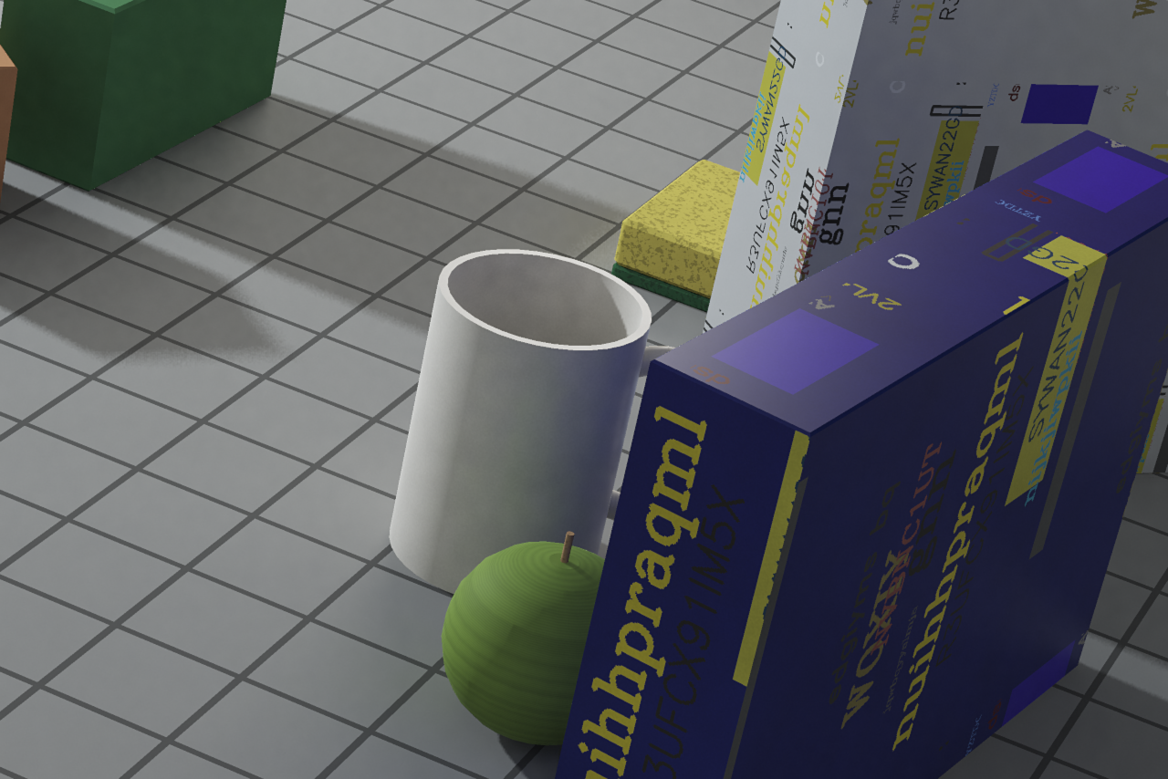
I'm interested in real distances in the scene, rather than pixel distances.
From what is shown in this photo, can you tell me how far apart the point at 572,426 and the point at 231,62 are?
38.8 centimetres

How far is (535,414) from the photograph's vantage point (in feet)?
3.79

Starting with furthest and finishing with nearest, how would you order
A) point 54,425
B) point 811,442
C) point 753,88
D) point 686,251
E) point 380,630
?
1. point 753,88
2. point 686,251
3. point 54,425
4. point 380,630
5. point 811,442

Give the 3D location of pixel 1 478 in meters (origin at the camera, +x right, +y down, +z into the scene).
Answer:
(-0.200, 0.031, 1.199)

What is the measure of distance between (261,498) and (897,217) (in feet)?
0.82

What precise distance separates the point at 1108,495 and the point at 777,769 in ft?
0.71

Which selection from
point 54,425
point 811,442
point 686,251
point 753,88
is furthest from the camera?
point 753,88

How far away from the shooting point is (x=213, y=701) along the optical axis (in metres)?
1.10

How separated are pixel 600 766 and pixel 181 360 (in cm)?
36.0

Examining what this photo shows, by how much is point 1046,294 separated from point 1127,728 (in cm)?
22.0

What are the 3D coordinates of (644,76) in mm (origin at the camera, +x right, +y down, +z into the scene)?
(29, -148, 1646)

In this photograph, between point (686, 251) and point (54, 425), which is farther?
point (686, 251)

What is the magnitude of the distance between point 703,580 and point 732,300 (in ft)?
1.18

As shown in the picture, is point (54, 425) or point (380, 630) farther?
point (54, 425)

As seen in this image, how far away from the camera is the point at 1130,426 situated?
45.87 inches

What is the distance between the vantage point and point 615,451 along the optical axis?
118.6 cm

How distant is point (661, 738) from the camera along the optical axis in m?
0.98

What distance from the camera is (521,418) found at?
45.54 inches

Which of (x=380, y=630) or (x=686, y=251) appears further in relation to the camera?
(x=686, y=251)

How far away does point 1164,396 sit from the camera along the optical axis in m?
1.36

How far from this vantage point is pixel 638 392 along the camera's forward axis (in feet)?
4.43

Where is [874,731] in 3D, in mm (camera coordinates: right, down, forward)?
(89, 105, 1070)

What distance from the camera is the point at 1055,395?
1.08 metres
